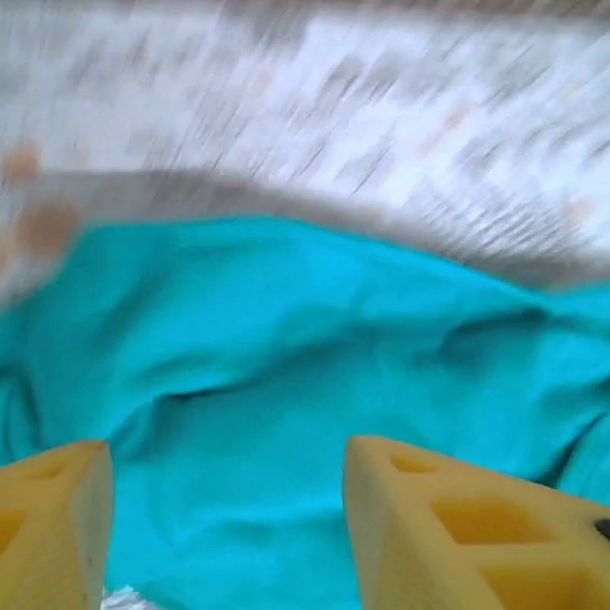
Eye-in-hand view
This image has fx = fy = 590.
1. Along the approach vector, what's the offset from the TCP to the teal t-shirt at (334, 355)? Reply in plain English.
Still 16.0 centimeters.
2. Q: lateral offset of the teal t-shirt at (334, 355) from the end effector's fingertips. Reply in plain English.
Should be 5.3 centimeters right.
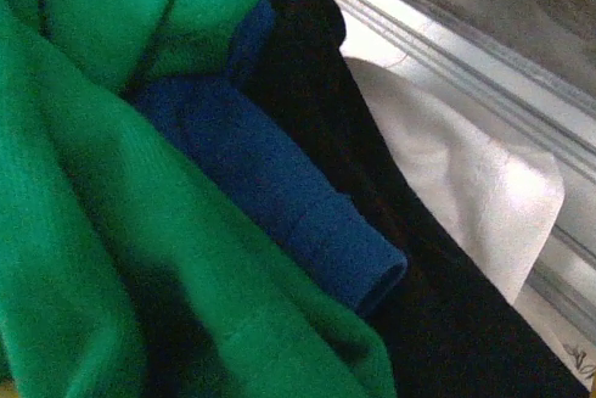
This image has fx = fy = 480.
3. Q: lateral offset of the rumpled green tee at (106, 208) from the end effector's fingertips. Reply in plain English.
Should be 3.6 centimeters left.
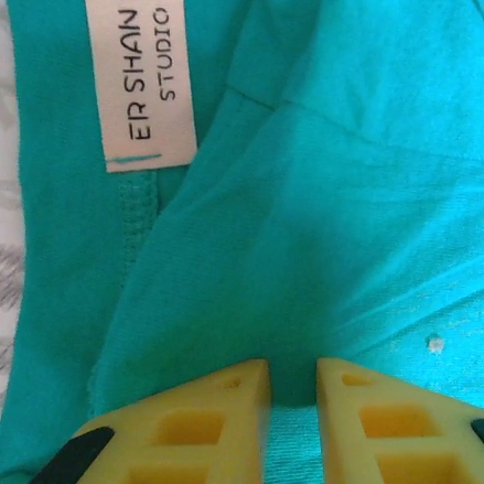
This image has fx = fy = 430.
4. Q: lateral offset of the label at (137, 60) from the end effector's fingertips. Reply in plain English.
Should be 2.8 centimeters left.
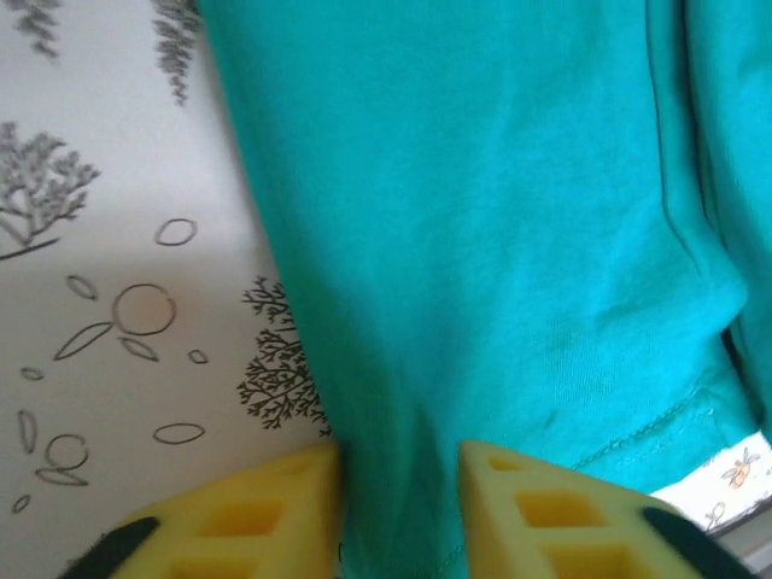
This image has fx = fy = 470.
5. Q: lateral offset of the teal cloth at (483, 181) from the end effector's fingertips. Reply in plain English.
Should be 1.7 centimeters right.
